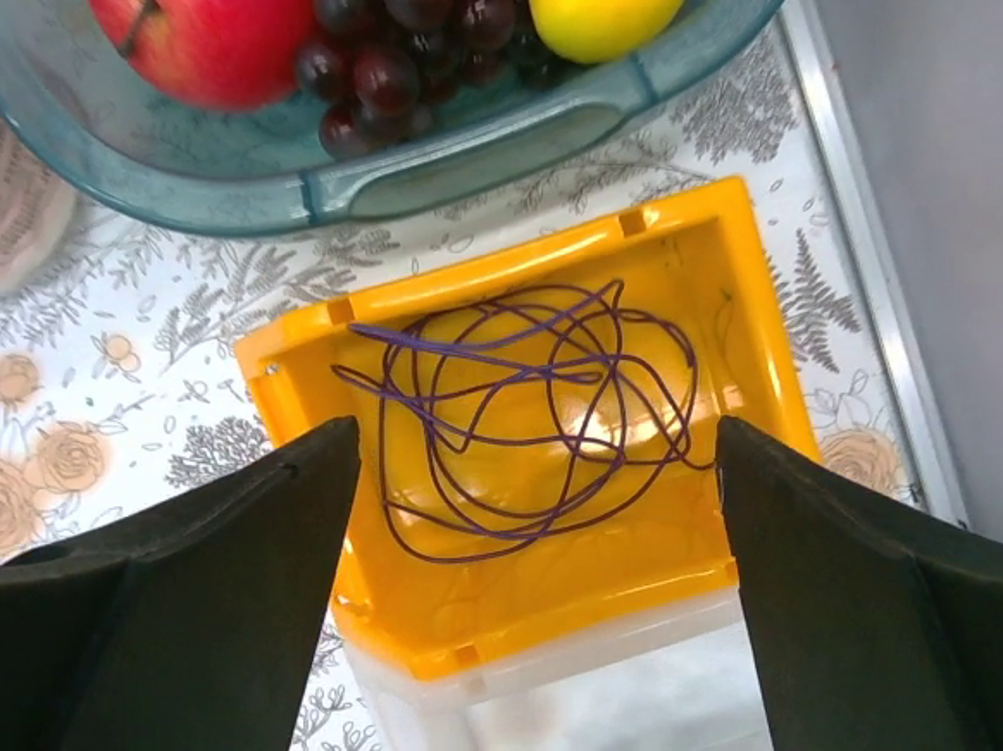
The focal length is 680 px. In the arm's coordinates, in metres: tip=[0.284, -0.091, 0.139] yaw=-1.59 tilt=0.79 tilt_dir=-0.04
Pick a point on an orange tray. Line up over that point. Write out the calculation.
Orange tray: pixel (393, 605)
Where the gripper would land: (533, 368)
Offset right in the image ≈ -0.049 m
Offset up in the image ≈ -0.082 m
Image right, in the arm's axes = (cos(yaw), sin(yaw)) = (cos(-1.59), sin(-1.59)) = (-0.019, -1.000)
Image up, in the arm's axes = (-sin(yaw), cos(yaw)) = (1.000, -0.019)
Move = offset right × image right + offset up × image up = -0.049 × (-0.019, -1.000) + (-0.082) × (1.000, -0.019) = (-0.081, 0.051) m
Goal = tip + move = (0.284, -0.091) + (-0.081, 0.051) = (0.203, -0.040) m
Distance to move = √((-0.081)² + 0.051²) = 0.096 m
Lined up already (within 0.02 m)? 0.096 ≥ 0.02, so no
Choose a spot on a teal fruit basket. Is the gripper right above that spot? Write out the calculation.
Teal fruit basket: pixel (68, 117)
Where the gripper would land: (533, 368)
Offset right in the image ≈ -0.130 m
Offset up in the image ≈ 0.079 m
Image right, in the arm's axes = (cos(yaw), sin(yaw)) = (cos(-1.59), sin(-1.59)) = (-0.019, -1.000)
Image up, in the arm's axes = (-sin(yaw), cos(yaw)) = (1.000, -0.019)
Move = offset right × image right + offset up × image up = -0.130 × (-0.019, -1.000) + 0.079 × (1.000, -0.019) = (0.081, 0.128) m
Goal = tip + move = (0.284, -0.091) + (0.081, 0.128) = (0.365, 0.037) m
Distance to move = √(0.081² + 0.128²) = 0.151 m
Lined up (within 0.02 m)? 0.151 ≥ 0.02, so no
